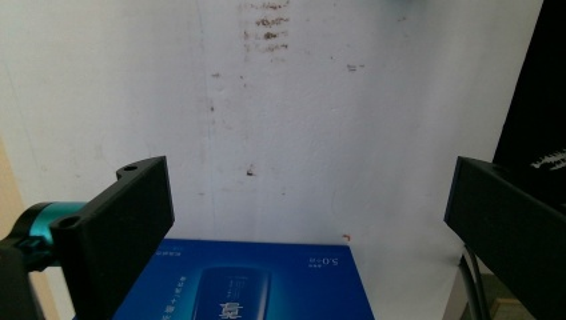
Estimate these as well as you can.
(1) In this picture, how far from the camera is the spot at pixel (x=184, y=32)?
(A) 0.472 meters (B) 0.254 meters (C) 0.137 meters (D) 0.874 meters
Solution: B
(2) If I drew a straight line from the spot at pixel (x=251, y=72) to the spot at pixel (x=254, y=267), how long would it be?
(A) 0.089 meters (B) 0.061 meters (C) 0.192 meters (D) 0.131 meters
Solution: C
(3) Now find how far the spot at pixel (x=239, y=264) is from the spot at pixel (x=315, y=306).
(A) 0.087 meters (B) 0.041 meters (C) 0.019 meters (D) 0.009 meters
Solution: A
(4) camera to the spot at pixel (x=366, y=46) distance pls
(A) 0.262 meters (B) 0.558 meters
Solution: A
